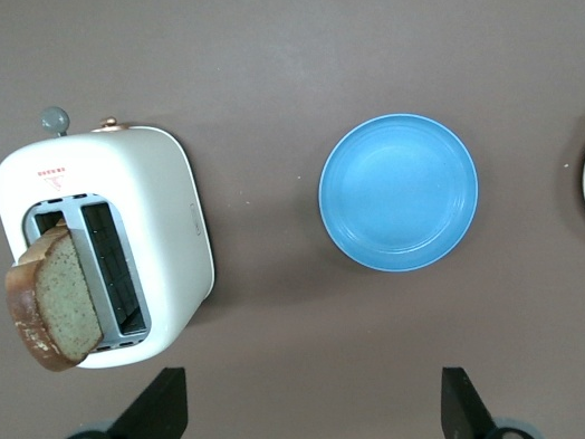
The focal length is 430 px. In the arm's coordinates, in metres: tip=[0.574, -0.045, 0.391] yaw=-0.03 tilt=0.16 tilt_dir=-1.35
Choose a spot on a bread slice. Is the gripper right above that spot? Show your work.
Bread slice: pixel (50, 303)
Going straight down, the gripper lands at: (321, 189)
Gap right in the image ≈ -0.216 m
Gap up in the image ≈ -0.048 m
Image right, in the arm's axes = (cos(yaw), sin(yaw)) = (cos(-0.03), sin(-0.03)) = (1.000, -0.030)
Image up, in the arm's axes = (-sin(yaw), cos(yaw)) = (0.030, 1.000)
Move = gap right * image right + gap up * image up = -0.216 * (1.000, -0.030) + (-0.048) * (0.030, 1.000) = (-0.217, -0.042) m
New position = tip + move = (0.574, -0.045) + (-0.217, -0.042) = (0.357, -0.087) m
Distance to move = sqrt((-0.217)^2 + (-0.042)^2) = 0.221 m
Lined up (within 0.02 m)? 0.221 >= 0.02, so no
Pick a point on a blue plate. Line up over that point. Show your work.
Blue plate: pixel (398, 182)
Going straight down, the gripper lands at: (321, 189)
Gap right in the image ≈ 0.097 m
Gap up in the image ≈ 0.002 m
Image right, in the arm's axes = (cos(yaw), sin(yaw)) = (cos(-0.03), sin(-0.03)) = (1.000, -0.030)
Image up, in the arm's axes = (-sin(yaw), cos(yaw)) = (0.030, 1.000)
Move = gap right * image right + gap up * image up = 0.097 * (1.000, -0.030) + 0.002 * (0.030, 1.000) = (0.097, -0.001) m
New position = tip + move = (0.574, -0.045) + (0.097, -0.001) = (0.671, -0.046) m
Distance to move = sqrt(0.097^2 + (-0.001)^2) = 0.097 m
Lined up to begin with (within 0.02 m)? 0.097 >= 0.02, so no
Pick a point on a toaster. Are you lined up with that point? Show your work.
Toaster: pixel (117, 180)
Going straight down, the gripper lands at: (321, 189)
Gap right in the image ≈ -0.177 m
Gap up in the image ≈ 0.039 m
Image right, in the arm's axes = (cos(yaw), sin(yaw)) = (cos(-0.03), sin(-0.03)) = (1.000, -0.030)
Image up, in the arm's axes = (-sin(yaw), cos(yaw)) = (0.030, 1.000)
Move = gap right * image right + gap up * image up = -0.177 * (1.000, -0.030) + 0.039 * (0.030, 1.000) = (-0.176, 0.044) m
New position = tip + move = (0.574, -0.045) + (-0.176, 0.044) = (0.398, -0.001) m
Distance to move = sqrt((-0.176)^2 + 0.044^2) = 0.181 m
Lined up (within 0.02 m)? 0.181 >= 0.02, so no
